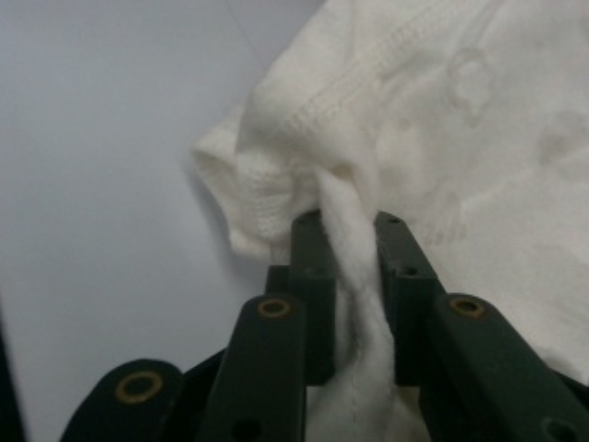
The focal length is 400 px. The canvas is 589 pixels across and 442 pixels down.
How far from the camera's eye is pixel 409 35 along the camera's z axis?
4.96 inches

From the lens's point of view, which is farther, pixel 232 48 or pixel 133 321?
pixel 232 48

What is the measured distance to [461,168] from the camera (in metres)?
0.133

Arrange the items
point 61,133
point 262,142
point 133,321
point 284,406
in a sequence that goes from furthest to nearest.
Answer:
point 61,133, point 133,321, point 262,142, point 284,406

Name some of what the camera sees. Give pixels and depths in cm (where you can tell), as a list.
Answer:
- pinched fabric (358,267): 8.7 cm
- stitched hem (352,78)

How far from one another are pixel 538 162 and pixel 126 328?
14.7cm

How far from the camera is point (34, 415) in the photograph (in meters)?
0.115

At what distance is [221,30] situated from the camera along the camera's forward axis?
160 millimetres

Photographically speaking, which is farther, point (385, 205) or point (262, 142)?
point (385, 205)

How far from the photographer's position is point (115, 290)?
126mm

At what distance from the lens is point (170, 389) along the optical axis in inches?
2.26

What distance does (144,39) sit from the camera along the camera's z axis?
16.0cm

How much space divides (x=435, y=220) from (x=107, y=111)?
12.3 centimetres

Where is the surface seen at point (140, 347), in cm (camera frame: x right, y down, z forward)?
(-4.5, 3.7, 11.9)

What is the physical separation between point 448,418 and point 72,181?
13.5cm

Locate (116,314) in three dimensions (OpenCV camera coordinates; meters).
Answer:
(-0.054, 0.028, 0.123)

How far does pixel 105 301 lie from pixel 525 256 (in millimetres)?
131

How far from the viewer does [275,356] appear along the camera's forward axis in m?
0.061
